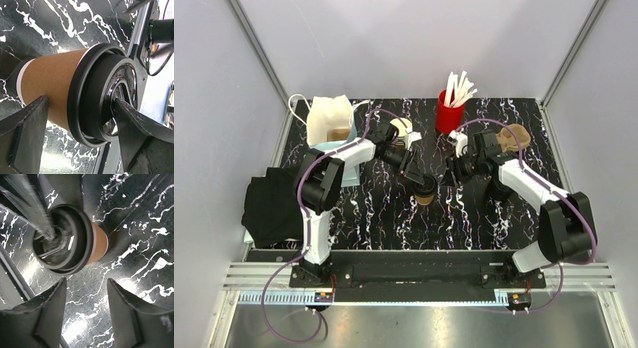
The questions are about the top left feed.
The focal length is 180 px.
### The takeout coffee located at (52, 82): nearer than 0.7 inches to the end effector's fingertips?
No

